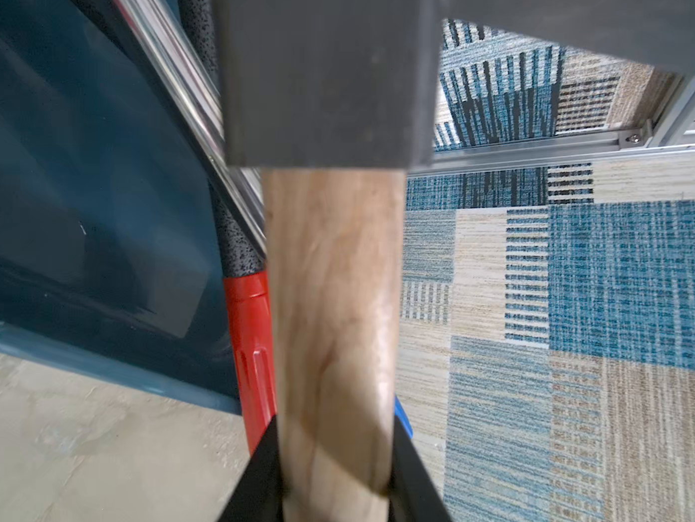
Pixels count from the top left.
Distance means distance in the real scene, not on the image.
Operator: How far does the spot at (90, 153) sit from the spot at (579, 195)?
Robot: About 63.1 cm.
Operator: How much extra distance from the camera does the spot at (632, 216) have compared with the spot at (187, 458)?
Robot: About 26.2 cm.
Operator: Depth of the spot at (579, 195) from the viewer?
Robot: About 54.2 cm.
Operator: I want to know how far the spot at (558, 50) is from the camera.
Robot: About 38.7 cm.
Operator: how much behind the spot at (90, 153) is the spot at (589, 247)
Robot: About 34.3 cm.
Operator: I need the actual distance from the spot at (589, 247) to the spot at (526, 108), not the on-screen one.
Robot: About 22.3 cm.
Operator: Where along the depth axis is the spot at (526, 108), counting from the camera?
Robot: About 49.1 cm.
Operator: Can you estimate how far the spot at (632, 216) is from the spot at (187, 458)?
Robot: About 63.0 cm.
